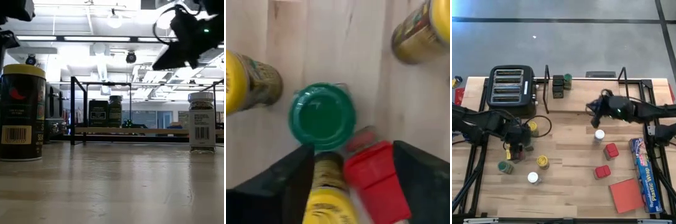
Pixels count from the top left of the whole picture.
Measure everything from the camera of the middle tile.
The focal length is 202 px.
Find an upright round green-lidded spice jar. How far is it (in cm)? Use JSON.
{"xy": [321, 116], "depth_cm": 13.8}
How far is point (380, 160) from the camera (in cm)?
16.8
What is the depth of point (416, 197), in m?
0.080
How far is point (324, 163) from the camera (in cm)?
20.8
